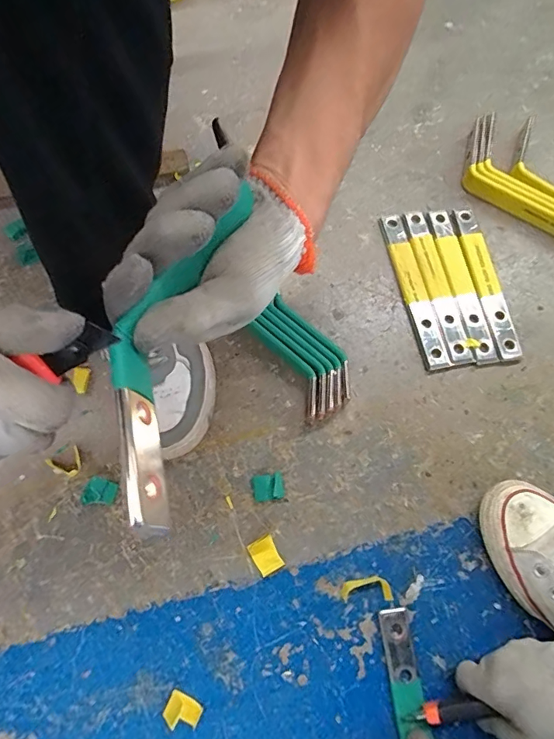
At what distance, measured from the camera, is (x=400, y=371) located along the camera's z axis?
54.6 centimetres

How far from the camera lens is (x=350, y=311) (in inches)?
22.31

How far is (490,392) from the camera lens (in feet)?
1.77

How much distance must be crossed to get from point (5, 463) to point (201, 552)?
23.9 centimetres

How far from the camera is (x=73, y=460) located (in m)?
0.49

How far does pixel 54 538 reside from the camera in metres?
0.47

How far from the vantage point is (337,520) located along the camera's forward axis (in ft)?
1.61

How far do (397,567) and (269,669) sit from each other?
0.16 metres

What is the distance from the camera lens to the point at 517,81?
0.68 m

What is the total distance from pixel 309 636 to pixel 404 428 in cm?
23.8

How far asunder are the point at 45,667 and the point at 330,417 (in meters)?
0.38

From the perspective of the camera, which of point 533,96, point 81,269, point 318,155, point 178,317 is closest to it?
point 178,317

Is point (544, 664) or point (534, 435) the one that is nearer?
point (544, 664)

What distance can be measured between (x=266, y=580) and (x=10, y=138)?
18.05 inches

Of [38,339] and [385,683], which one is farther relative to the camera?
[385,683]

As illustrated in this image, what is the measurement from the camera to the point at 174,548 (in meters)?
0.48

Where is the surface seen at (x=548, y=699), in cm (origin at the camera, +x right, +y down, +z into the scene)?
(21.4, 26.1, 36.1)

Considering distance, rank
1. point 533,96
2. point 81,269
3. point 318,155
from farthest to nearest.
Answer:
point 533,96 → point 81,269 → point 318,155

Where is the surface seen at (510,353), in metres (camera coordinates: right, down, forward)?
(0.278, -0.019, 0.543)

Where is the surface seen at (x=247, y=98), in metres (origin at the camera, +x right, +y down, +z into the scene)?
(-0.043, -0.393, 0.663)

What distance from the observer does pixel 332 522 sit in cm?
49.0

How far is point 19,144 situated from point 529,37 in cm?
76.4

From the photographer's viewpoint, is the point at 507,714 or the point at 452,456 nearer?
the point at 507,714
